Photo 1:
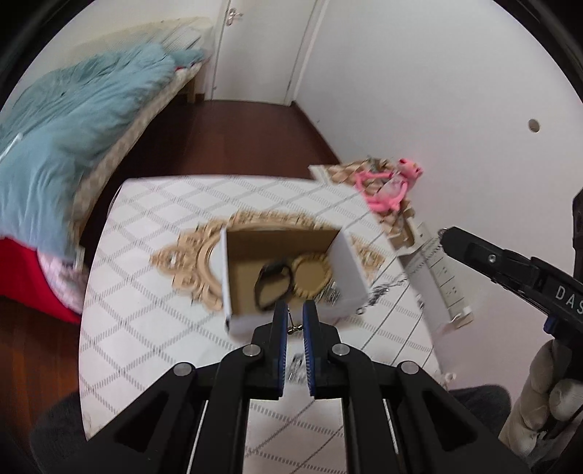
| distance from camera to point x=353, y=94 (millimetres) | 1130 |
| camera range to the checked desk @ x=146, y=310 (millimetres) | 248 |
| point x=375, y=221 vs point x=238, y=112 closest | point x=375, y=221 |
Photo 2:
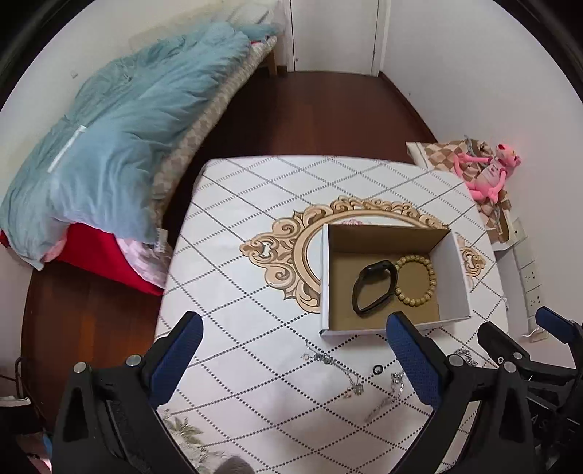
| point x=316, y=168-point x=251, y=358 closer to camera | point x=251, y=358 |
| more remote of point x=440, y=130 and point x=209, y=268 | point x=440, y=130 |
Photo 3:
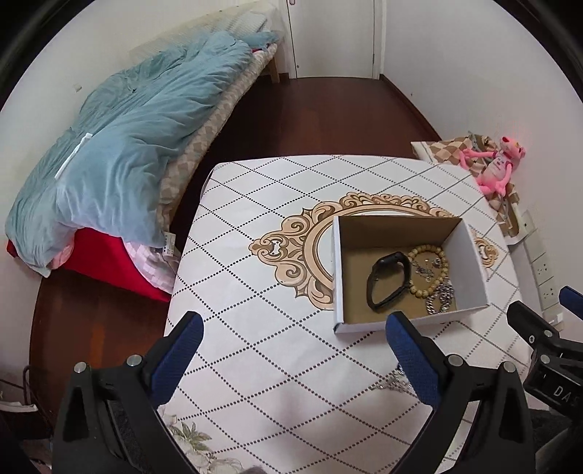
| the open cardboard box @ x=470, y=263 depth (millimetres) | 211 |
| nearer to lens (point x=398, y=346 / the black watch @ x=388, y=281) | point x=398, y=346 |
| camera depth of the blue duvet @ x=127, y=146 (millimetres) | 301 |
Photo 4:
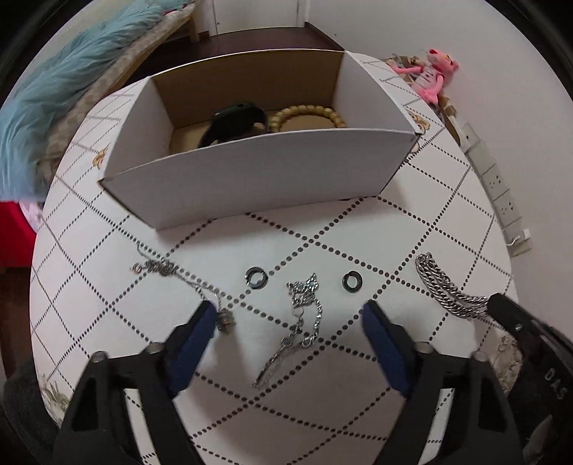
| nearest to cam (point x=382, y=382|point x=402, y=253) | point x=382, y=382 |
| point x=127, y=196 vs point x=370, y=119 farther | point x=370, y=119 |
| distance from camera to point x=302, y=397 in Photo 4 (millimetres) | 112 |
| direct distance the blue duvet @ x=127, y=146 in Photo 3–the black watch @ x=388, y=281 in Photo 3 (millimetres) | 492 |
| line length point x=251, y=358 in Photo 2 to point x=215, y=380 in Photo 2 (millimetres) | 59 |
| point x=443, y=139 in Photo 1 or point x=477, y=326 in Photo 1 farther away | point x=443, y=139 in Photo 1 |
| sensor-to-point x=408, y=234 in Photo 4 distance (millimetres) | 153 |
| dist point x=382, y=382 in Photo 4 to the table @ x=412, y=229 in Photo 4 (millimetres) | 116 |
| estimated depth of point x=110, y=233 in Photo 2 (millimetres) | 347 |
